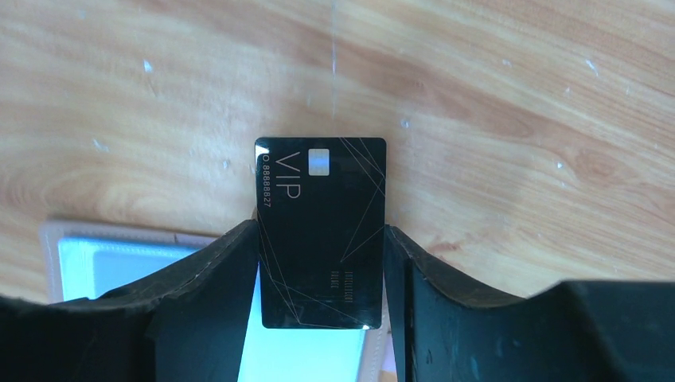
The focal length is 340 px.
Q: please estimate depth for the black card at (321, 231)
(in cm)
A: 14.2
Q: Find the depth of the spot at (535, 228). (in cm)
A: 15.2
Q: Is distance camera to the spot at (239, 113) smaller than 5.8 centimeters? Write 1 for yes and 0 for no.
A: 0
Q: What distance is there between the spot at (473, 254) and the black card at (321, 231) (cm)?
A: 7.1
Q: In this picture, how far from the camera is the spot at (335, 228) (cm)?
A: 14.2
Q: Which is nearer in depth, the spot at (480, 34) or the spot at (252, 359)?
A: spot at (480, 34)
